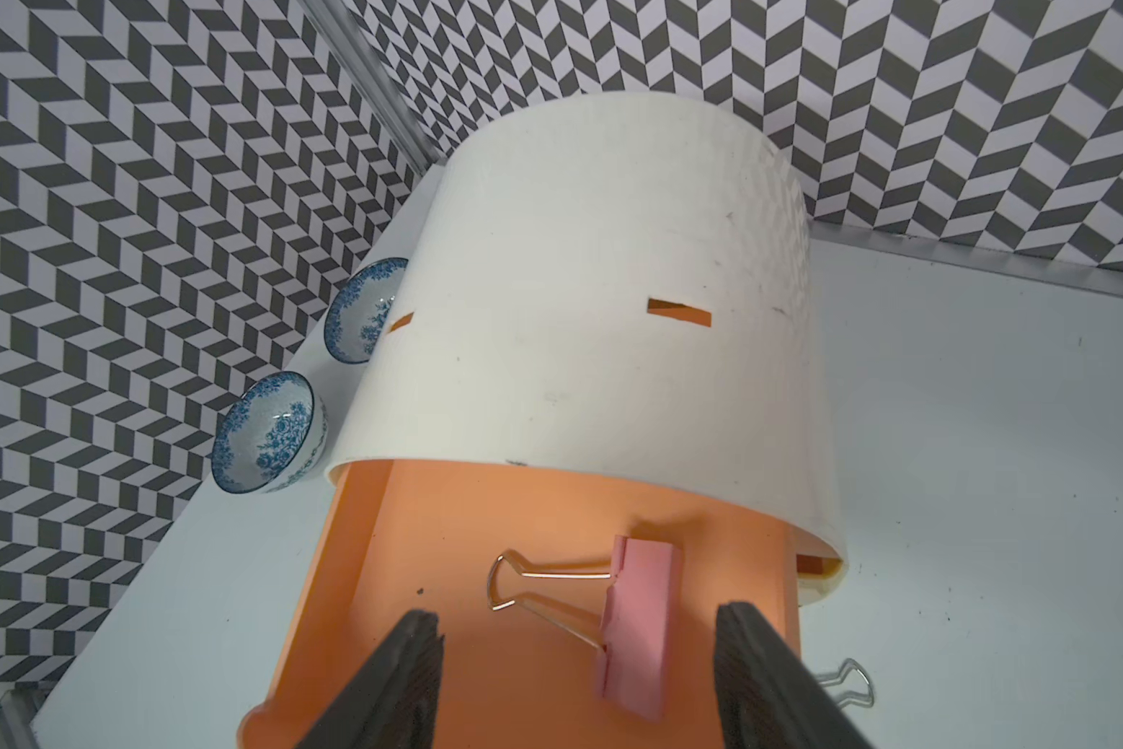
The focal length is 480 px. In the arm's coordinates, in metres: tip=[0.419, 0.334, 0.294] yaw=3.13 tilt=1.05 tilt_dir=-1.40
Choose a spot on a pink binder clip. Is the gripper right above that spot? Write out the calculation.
Pink binder clip: pixel (628, 640)
Spot straight below the gripper: (629, 642)
Error right in the picture: about 0.000 m
Error up in the picture: about 0.001 m
Picture right, in the arm's axes = (cos(yaw), sin(yaw)) = (cos(3.13), sin(3.13)) = (-1.000, 0.012)
Picture up, in the arm's axes = (-sin(yaw), cos(yaw)) = (-0.012, -1.000)
Move = error right * picture right + error up * picture up = 0.000 * (-1.000, 0.012) + 0.001 * (-0.012, -1.000) = (0.000, -0.001) m
Target = tip + move = (0.419, 0.334) + (0.000, -0.001) = (0.419, 0.333) m
Distance to move = sqrt(0.000^2 + (-0.001)^2) = 0.001 m
Lined up (within 0.02 m)? 0.001 < 0.02, so yes
